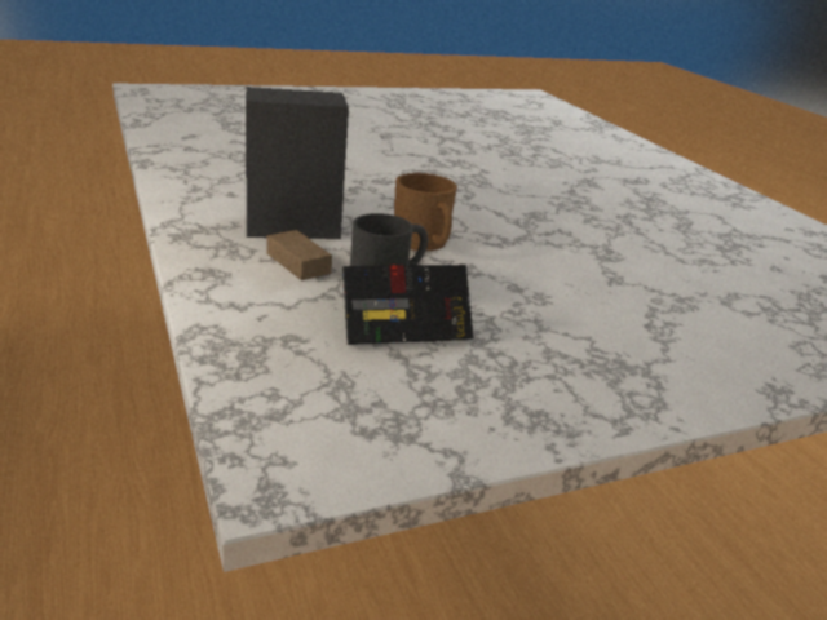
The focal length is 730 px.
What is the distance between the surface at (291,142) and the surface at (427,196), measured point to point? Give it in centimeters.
Around 17.6 cm.
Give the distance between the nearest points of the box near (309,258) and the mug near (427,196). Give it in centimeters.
Around 12.3 cm.
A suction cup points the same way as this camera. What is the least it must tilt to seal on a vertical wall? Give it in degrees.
Around 29 degrees.
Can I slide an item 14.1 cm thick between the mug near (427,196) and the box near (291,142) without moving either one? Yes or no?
No.
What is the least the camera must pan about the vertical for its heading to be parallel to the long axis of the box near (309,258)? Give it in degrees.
Around 42 degrees.
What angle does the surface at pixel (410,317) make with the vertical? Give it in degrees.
Around 42 degrees.
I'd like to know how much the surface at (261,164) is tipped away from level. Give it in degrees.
Around 90 degrees.
